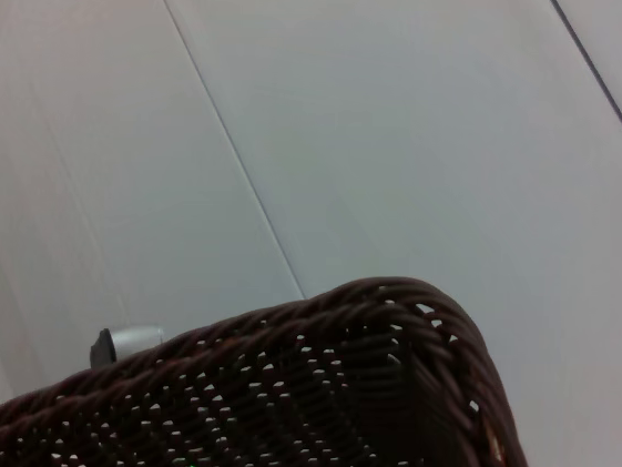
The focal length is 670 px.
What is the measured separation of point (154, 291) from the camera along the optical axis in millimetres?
943

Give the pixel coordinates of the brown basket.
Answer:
(416, 338)

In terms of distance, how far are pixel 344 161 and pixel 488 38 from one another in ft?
0.622

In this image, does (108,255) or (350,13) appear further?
(108,255)

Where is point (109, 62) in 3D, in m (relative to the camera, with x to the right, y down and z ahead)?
(-0.271, -0.230, 0.924)

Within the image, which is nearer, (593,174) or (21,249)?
(593,174)

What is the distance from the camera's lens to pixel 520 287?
22.36 inches

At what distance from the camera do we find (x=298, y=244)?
0.741 metres

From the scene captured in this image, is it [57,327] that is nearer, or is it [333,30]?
[333,30]

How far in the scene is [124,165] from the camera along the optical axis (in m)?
0.944

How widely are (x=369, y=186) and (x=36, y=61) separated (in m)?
0.658

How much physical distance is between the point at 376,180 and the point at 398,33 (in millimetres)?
138

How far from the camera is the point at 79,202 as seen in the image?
1.044 m

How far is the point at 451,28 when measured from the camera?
0.577 meters

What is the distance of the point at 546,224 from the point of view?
546mm

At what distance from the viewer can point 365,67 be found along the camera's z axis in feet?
2.114

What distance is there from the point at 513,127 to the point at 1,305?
107.7cm

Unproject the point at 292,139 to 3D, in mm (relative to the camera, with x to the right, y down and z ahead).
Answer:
(-20, -101, 724)

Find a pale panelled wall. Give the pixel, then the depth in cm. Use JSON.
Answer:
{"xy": [416, 117], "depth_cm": 61.5}
